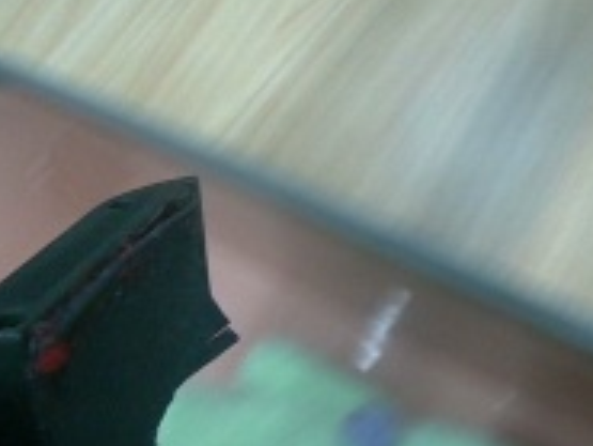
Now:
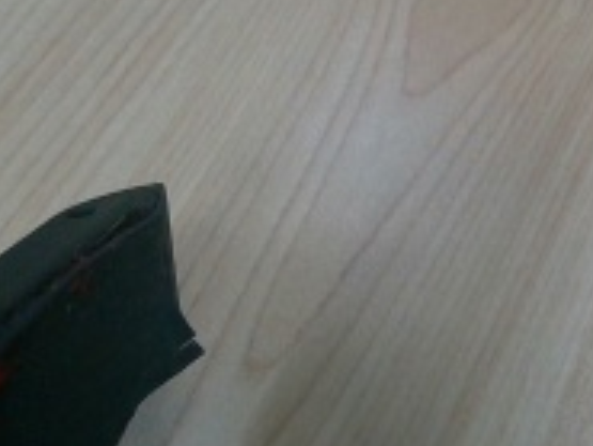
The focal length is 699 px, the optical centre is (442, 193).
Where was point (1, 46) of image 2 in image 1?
[578, 80]
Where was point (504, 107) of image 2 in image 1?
out of view
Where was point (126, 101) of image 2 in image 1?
out of view
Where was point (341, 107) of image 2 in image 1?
out of view
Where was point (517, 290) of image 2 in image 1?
out of view
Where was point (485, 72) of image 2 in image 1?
out of view
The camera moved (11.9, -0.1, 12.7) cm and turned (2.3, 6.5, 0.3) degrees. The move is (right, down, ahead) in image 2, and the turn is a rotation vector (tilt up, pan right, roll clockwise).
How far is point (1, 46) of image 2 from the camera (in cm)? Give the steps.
Same point in image 1: (578, 80)
Lens distortion: small
Without the rotation = (578, 80) rotated by (-2.3, -6.5, -0.3) degrees = (496, 110)
Shift in x = 496 - 1 = 495 px
Pixels from centre = 496 - 442 = 54 px
Depth = (focal length * move right - pixels from centre * move ahead) / shift = (699 * 11.9 - 54 * 12.7) / 495 = (8318.1 - 685.8) / 495 = 7632.3 / 495 = 15.4 cm
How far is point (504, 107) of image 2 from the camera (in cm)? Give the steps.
Same point in image 1: out of view, so can't triangulate
Estimated depth: about 13.5 cm
